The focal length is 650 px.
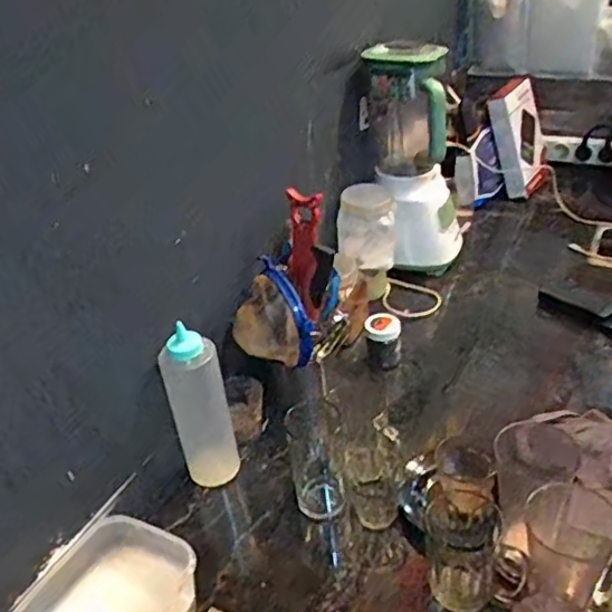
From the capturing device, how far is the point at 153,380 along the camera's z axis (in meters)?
0.820

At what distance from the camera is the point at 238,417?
917 mm

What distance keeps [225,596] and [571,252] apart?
93.0 cm

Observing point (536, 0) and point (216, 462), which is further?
point (536, 0)

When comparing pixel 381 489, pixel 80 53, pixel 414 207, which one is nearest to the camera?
pixel 80 53

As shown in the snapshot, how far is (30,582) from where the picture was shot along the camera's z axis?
66.0 cm

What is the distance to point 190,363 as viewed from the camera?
760 mm

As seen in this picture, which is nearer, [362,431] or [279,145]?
[362,431]

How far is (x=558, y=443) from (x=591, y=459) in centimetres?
4.4

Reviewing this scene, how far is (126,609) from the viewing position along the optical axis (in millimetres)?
696

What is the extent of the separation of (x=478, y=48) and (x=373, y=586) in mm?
1431

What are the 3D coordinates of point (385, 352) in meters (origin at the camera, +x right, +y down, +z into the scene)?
(0.129, 0.075, 1.042)

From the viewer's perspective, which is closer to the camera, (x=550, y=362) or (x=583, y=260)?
(x=550, y=362)

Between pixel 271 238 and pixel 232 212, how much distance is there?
0.244 ft

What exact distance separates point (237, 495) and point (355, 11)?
767mm

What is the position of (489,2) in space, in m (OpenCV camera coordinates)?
(0.433, -0.715, 1.525)

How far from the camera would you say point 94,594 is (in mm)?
710

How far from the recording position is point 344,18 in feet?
3.299

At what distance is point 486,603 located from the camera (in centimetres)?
67.6

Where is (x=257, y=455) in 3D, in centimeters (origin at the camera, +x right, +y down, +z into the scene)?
(-6.9, 21.3, 92.3)

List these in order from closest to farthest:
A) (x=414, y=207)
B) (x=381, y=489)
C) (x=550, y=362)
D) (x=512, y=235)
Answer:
(x=381, y=489), (x=550, y=362), (x=414, y=207), (x=512, y=235)

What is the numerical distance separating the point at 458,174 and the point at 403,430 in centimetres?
66.4

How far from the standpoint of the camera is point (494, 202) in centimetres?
144.0
